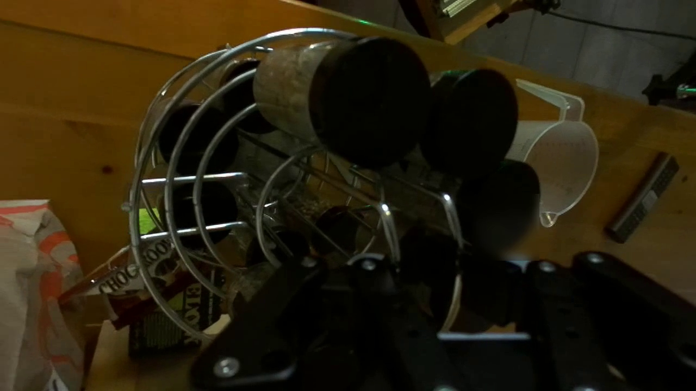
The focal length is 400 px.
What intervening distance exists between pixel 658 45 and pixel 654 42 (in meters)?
0.032

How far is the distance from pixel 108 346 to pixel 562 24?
183.2 cm

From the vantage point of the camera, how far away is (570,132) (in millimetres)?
528

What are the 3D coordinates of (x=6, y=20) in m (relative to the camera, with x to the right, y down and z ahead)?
(-0.310, -0.159, 0.360)

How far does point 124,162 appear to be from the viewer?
1.402 feet

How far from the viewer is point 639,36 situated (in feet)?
5.863

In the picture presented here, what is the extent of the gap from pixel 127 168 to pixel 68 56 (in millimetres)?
118

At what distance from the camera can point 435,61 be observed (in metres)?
0.538

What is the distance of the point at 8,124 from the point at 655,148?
3.254 feet

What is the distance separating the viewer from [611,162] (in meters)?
0.733

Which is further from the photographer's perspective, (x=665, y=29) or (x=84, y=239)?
(x=665, y=29)

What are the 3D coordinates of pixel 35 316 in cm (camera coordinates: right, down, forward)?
(-23.0, 8.7, 29.2)

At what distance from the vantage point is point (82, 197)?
1.381 feet

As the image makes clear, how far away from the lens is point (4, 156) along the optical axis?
0.386 m

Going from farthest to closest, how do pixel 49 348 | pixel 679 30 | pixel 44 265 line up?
pixel 679 30, pixel 44 265, pixel 49 348

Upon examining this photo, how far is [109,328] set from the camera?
17.64 inches

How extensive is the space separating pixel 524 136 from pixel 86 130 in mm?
503

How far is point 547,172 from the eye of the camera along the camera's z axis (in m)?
0.592

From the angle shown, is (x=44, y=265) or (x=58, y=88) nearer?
(x=44, y=265)

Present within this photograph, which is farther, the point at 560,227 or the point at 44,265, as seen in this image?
the point at 560,227

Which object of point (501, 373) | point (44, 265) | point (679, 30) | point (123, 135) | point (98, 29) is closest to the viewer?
point (501, 373)

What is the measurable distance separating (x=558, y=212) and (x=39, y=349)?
57.0 cm

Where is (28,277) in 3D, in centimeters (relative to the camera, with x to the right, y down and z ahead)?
(-24.6, 6.1, 30.6)
